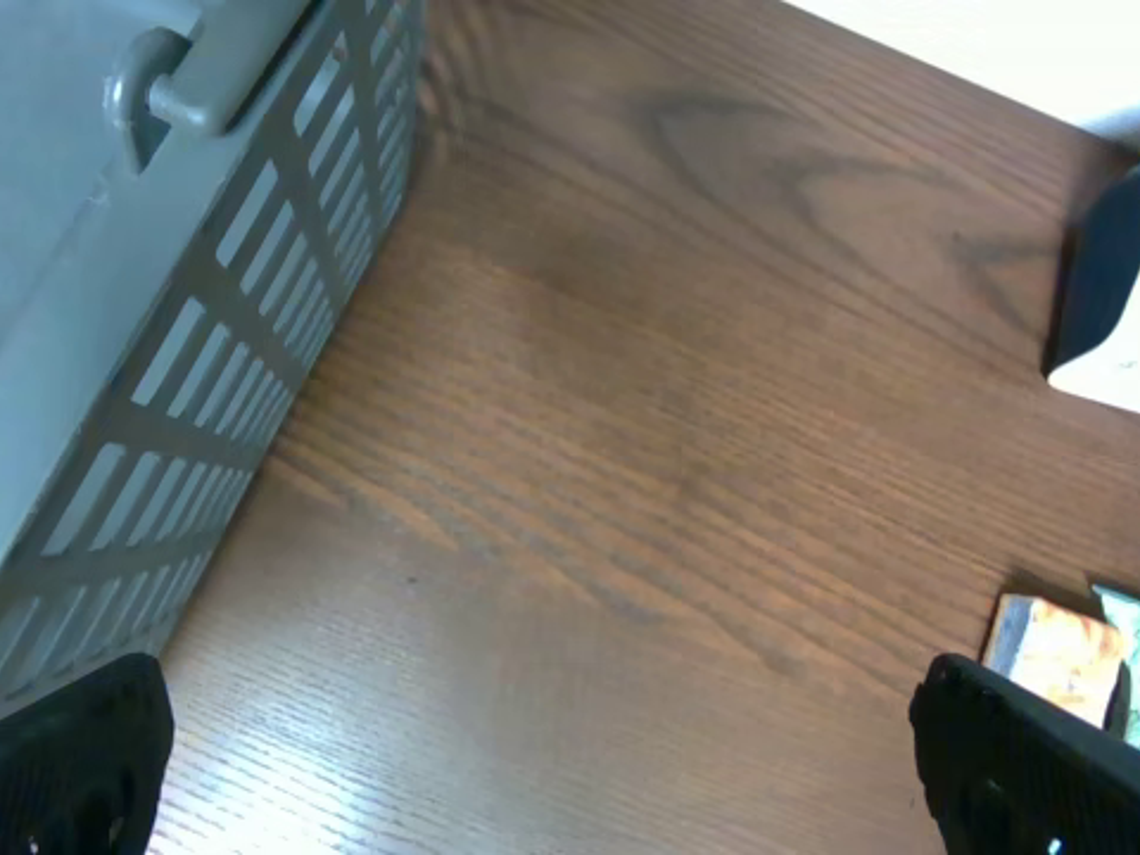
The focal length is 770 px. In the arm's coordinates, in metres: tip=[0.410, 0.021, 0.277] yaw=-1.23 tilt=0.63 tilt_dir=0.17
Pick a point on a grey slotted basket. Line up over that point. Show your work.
Grey slotted basket: pixel (84, 404)
Spot straight below the gripper: (462, 594)
Error right in the picture: about -0.074 m
Error up in the picture: about 0.043 m
Picture right, in the arm's axes = (cos(yaw), sin(yaw)) = (cos(-1.23), sin(-1.23)) = (0.334, -0.942)
Picture up, in the arm's axes = (-sin(yaw), cos(yaw)) = (0.942, 0.334)
Move = error right * picture right + error up * picture up = -0.074 * (0.334, -0.942) + 0.043 * (0.942, 0.334) = (0.016, 0.084) m
New position = tip + move = (0.410, 0.021) + (0.016, 0.084) = (0.426, 0.105) m
Distance to move = sqrt(0.016^2 + 0.084^2) = 0.086 m
Lined up to begin with (within 0.02 m)? 0.086 >= 0.02, so no
